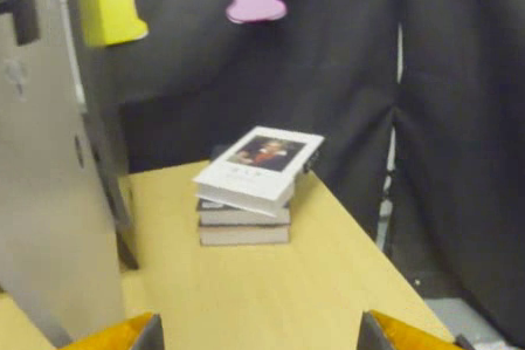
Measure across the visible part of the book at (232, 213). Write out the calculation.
True size ≈ 15.5 cm
Opposite edges: (198, 213), (290, 213)
Size in the image = 290 - 198 = 92 px
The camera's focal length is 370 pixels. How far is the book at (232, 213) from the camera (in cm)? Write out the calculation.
Distance = focal length · true size / size in the image = 370 · 15.5 / 92 = 62.3 cm
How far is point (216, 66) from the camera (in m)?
0.883
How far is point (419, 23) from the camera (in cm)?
83.8
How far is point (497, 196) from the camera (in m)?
0.837
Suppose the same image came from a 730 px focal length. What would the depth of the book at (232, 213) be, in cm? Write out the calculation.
Distance = focal length · true size / size in the image = 730 · 15.5 / 92 = 123.0 cm
